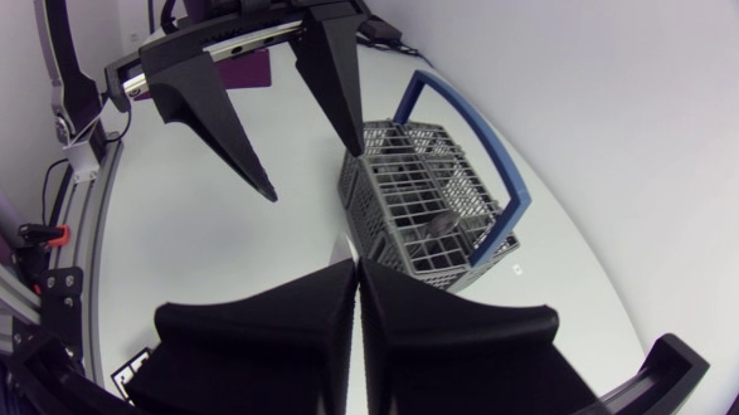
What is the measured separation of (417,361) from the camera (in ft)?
0.132

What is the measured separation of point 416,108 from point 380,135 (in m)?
0.346

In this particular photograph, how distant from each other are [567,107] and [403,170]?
496 mm

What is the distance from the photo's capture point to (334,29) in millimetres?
127

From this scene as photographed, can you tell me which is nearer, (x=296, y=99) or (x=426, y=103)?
(x=296, y=99)

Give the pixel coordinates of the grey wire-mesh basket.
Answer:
[411,185]

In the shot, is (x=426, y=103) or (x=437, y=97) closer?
(x=426, y=103)

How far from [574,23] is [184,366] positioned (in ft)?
2.497

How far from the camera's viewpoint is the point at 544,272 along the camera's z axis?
1.427ft

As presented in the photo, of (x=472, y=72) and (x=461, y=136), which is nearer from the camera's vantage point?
(x=461, y=136)

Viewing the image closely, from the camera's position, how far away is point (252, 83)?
22.83 inches

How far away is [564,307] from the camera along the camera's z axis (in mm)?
394

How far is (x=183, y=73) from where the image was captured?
0.300ft

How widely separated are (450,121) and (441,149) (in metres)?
0.338

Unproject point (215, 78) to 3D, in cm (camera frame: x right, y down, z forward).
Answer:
(-6.5, -5.4, 10.0)

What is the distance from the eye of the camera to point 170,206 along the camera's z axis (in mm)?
343

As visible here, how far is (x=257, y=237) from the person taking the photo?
0.357m

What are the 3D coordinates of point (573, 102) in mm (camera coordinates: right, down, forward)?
(468, -229, 498)
